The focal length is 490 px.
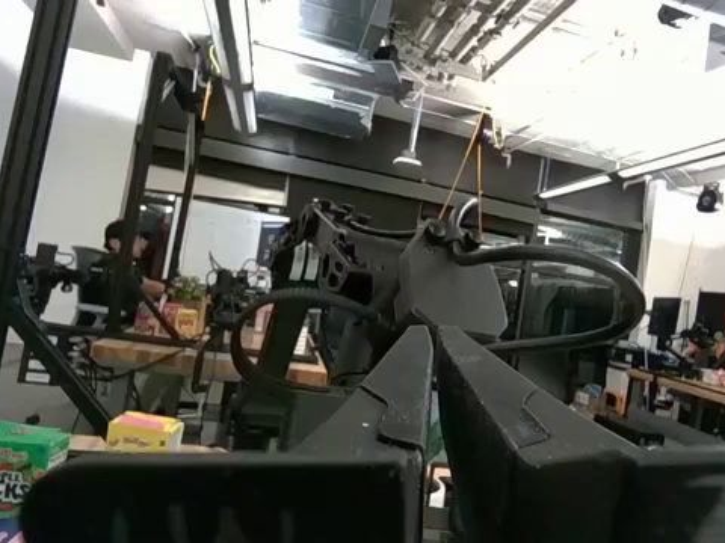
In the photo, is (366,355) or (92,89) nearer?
(366,355)

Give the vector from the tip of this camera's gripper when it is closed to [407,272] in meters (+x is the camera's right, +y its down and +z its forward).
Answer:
(0.004, -0.018, 0.136)

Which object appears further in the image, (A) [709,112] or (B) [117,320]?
(A) [709,112]

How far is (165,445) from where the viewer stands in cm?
60.1

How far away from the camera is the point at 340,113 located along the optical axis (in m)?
4.853

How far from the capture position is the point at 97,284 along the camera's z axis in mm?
2127

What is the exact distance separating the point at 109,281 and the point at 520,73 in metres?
3.429

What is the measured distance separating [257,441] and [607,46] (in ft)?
12.319

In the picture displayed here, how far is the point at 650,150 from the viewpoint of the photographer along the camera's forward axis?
4.444m

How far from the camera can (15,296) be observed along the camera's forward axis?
0.713 m

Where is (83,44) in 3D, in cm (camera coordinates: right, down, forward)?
(-208.3, -170.5, 382.5)

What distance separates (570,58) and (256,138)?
126.90 inches

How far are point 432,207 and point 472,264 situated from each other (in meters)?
5.162

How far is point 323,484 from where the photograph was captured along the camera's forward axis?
0.117ft

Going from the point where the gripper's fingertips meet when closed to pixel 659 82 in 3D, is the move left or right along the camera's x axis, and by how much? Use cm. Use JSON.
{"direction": "right", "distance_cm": 223.6}

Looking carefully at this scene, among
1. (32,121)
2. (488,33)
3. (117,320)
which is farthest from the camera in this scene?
(488,33)

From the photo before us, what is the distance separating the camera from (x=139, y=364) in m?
1.846

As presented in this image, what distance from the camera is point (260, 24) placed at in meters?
3.751

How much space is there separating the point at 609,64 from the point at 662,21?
0.831 m

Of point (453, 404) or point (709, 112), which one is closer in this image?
point (453, 404)

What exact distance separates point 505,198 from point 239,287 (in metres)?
3.961

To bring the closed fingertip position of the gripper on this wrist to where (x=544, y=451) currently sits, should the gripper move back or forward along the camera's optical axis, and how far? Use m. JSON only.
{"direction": "back", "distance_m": 0.051}

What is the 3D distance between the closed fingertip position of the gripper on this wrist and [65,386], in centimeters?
76.6

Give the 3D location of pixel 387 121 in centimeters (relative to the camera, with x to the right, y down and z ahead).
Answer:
(27.8, -164.4, 541.2)

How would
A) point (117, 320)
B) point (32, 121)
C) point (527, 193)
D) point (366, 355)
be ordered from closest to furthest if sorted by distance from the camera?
point (366, 355) < point (32, 121) < point (117, 320) < point (527, 193)

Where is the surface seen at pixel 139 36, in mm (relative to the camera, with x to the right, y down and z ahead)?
(-1750, -1853, 3997)

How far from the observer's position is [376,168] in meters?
5.357
